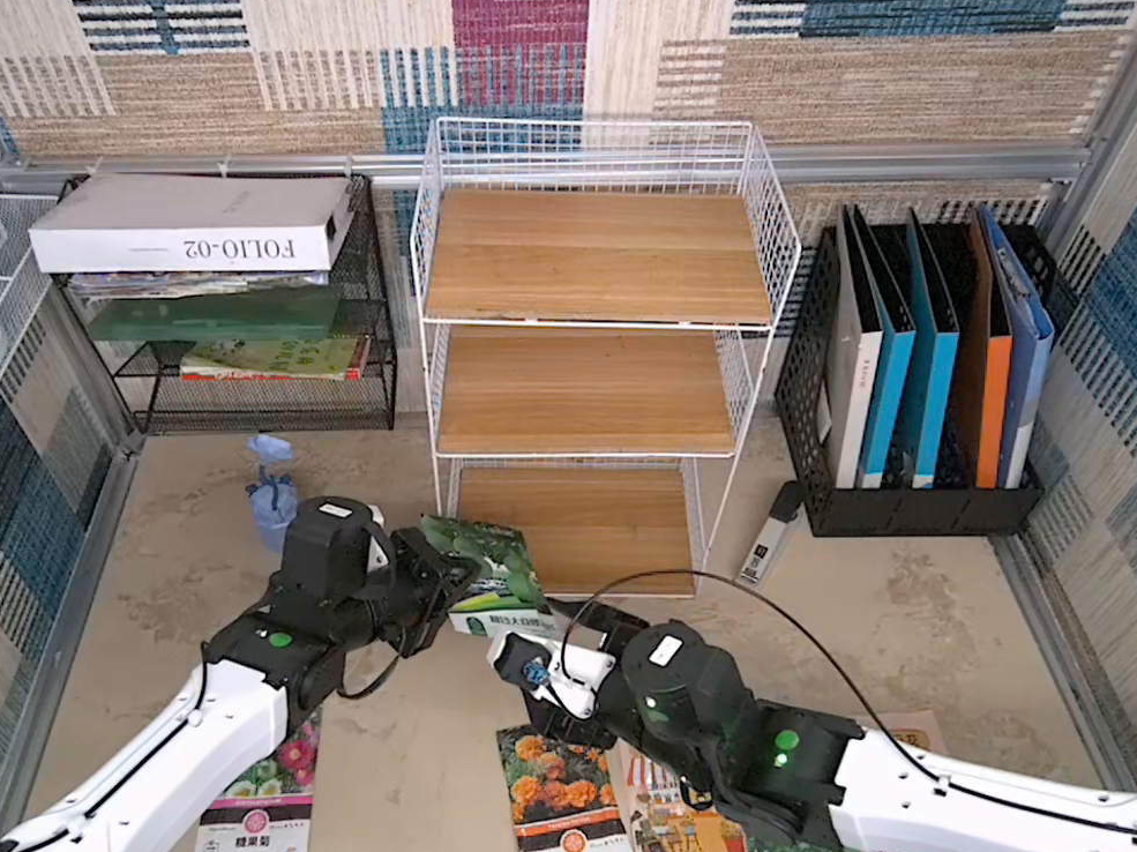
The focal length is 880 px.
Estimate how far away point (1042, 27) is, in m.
0.87
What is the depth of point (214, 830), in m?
0.88
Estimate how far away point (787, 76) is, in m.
0.91
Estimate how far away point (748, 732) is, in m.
0.59
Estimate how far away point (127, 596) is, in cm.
106.0
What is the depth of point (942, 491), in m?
1.05
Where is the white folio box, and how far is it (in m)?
(82, 216), 0.852 m
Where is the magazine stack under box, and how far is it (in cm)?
(88, 289), 79.7 cm
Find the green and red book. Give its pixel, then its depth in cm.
(343, 360), 102.9 cm
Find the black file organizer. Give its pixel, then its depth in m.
(911, 357), 0.899 m
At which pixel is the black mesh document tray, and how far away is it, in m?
(165, 403), 1.222 m
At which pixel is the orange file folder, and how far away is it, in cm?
(992, 433), 98.9 cm
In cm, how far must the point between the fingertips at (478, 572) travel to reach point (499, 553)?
3.6
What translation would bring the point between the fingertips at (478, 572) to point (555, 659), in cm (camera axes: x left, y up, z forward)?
-6.2, -4.6, -20.5
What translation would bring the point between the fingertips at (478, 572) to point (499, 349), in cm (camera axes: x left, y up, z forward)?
-1.8, 23.5, 14.2
